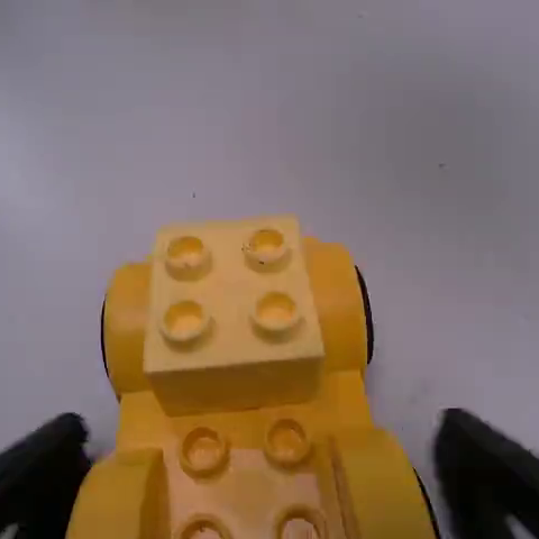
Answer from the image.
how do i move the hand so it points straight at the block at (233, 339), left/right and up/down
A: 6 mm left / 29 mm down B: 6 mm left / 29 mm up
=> B
